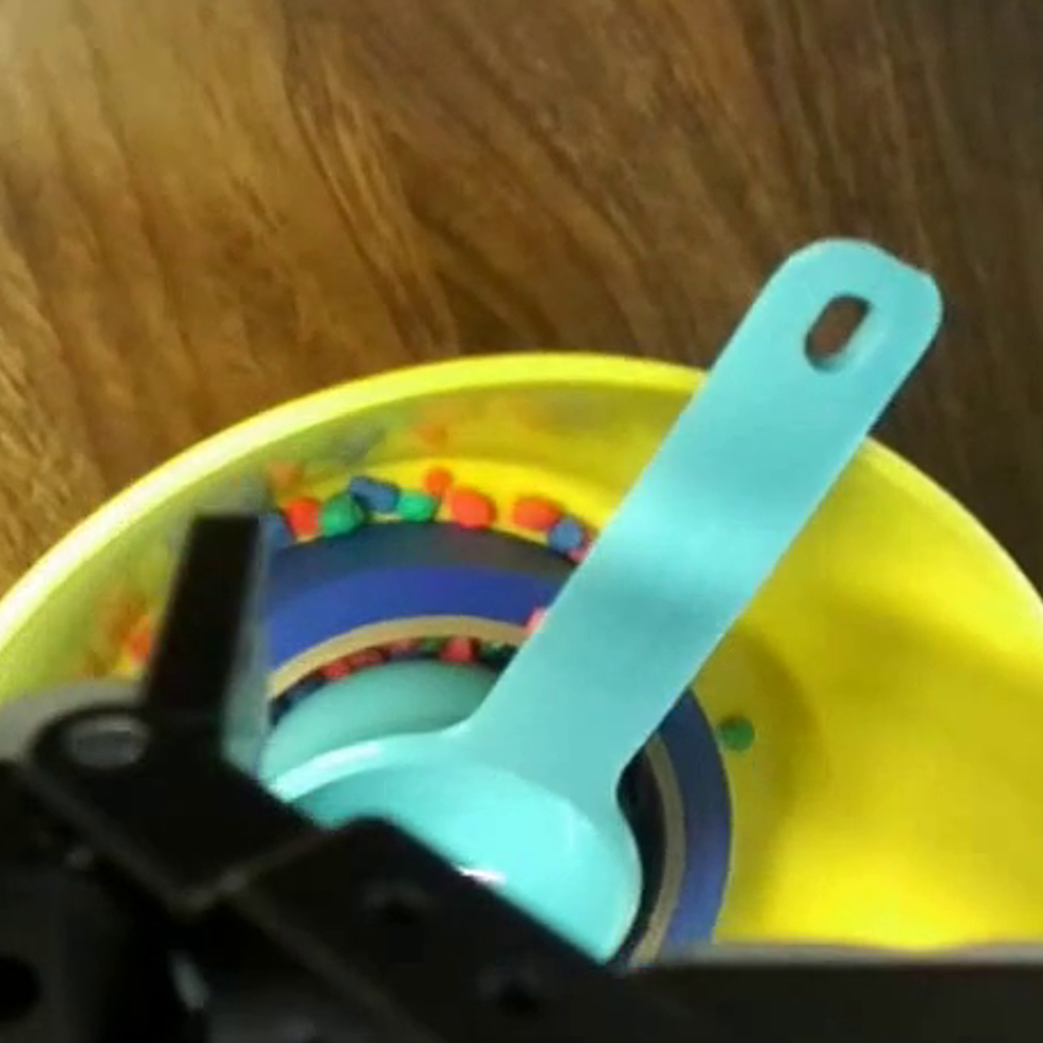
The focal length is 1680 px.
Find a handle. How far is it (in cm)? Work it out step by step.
Position in the image: (787, 403)
Edge pixels: (529, 775), (888, 256)
Apparent size = √((888 - 529)² + (775 - 256)²) = 631 px
Physical size ≈ 8.5 cm
Distance from the camera = focal length × physical size / apparent size = 1680 × 8.5 / 631 = 22.6 cm
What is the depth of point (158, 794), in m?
0.109
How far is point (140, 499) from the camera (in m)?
0.202
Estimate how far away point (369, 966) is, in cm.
8.6
